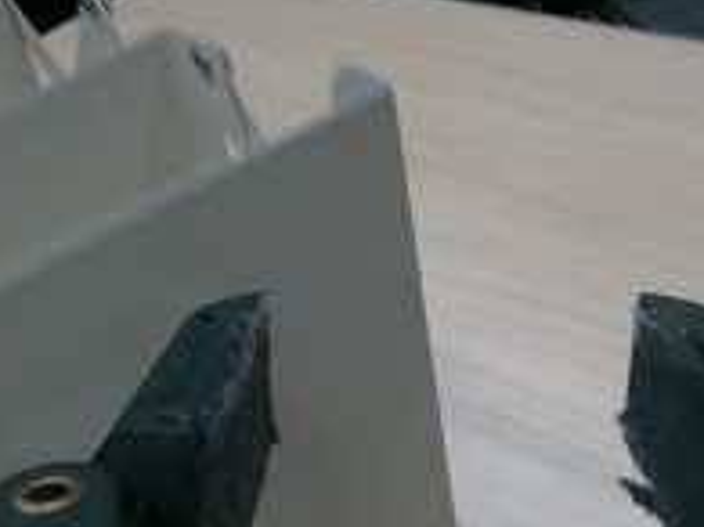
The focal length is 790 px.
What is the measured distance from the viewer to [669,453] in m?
0.087

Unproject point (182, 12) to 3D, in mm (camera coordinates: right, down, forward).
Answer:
(-132, -196, 627)

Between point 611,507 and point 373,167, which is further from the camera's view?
point 611,507

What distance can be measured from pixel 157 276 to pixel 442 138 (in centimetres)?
31.5

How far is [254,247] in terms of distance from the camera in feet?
0.499

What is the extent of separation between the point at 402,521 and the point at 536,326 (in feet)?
0.418

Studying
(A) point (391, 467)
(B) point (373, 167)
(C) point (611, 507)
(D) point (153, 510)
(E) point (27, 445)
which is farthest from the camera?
(C) point (611, 507)

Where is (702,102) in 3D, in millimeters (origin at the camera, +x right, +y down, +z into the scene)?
(193, -88, 427)

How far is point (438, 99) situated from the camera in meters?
0.471

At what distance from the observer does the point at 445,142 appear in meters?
0.434

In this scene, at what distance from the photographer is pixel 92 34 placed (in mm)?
283

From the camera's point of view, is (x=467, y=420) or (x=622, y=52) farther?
(x=622, y=52)

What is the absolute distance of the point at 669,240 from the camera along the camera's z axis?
0.349 meters

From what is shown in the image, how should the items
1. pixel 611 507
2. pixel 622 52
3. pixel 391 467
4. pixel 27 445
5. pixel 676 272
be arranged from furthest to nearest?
pixel 622 52 > pixel 676 272 > pixel 611 507 > pixel 391 467 > pixel 27 445

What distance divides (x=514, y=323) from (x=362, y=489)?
5.59 inches

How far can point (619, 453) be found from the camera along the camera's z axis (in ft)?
0.890

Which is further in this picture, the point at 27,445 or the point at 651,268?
the point at 651,268

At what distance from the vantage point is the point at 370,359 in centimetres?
18.5

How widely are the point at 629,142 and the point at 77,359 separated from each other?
0.340m

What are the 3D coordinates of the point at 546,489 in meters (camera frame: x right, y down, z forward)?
(0.067, 0.078, 0.265)

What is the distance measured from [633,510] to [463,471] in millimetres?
59

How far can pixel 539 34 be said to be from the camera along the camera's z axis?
0.515m

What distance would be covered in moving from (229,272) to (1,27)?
189 mm
